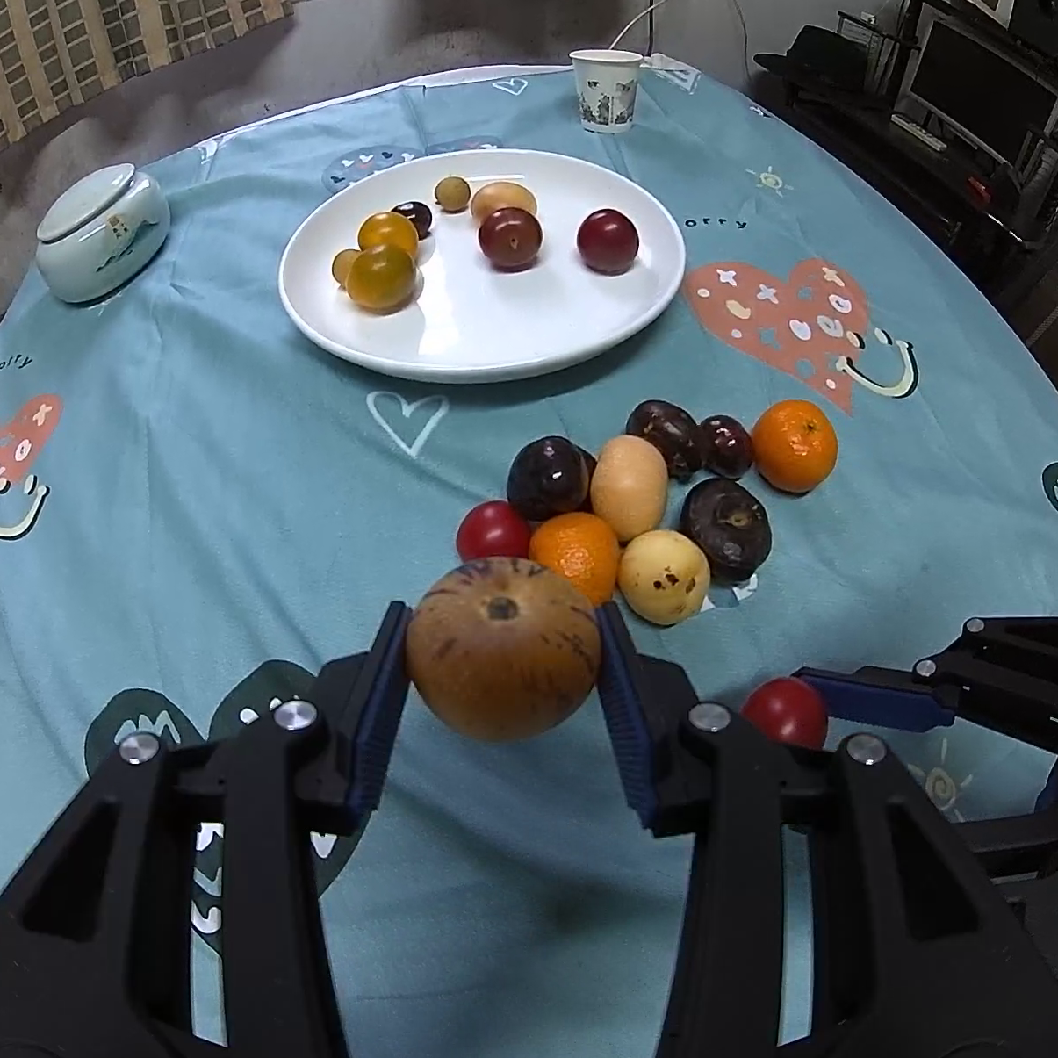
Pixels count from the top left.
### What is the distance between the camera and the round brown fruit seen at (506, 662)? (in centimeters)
9.7 centimeters.

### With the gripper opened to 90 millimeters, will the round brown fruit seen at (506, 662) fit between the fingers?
Yes.

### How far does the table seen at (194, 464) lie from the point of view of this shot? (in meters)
0.265 meters.

